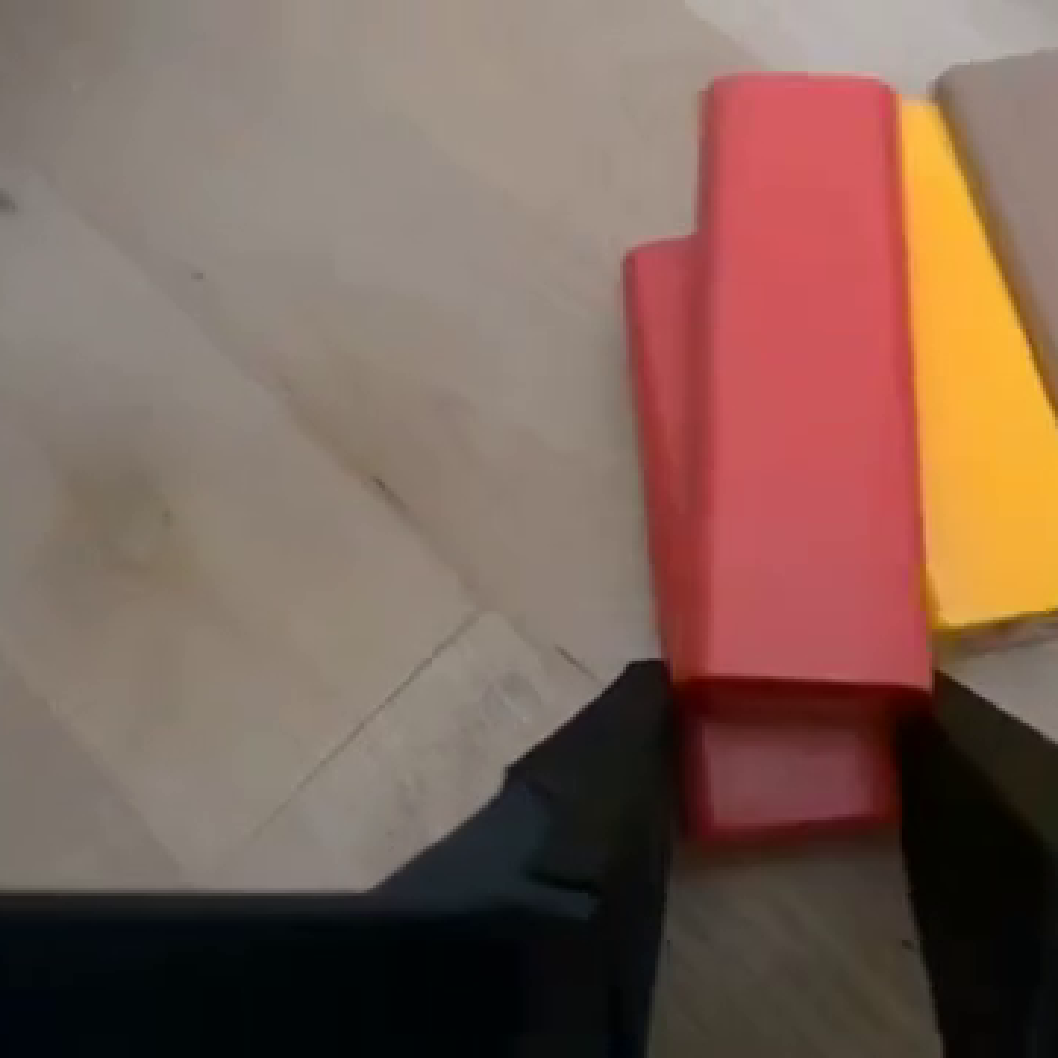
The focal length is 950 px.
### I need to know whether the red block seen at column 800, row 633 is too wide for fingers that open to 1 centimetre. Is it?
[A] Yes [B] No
A

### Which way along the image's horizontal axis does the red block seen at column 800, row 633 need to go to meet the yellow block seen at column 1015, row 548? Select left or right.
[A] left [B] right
B

